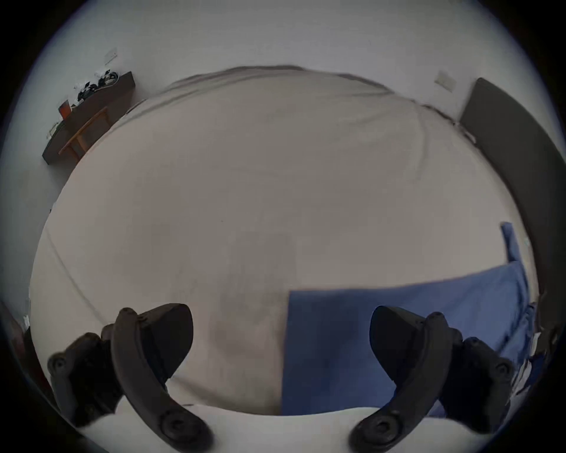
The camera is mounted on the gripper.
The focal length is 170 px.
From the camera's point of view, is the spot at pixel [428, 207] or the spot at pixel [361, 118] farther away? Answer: The spot at pixel [361, 118]
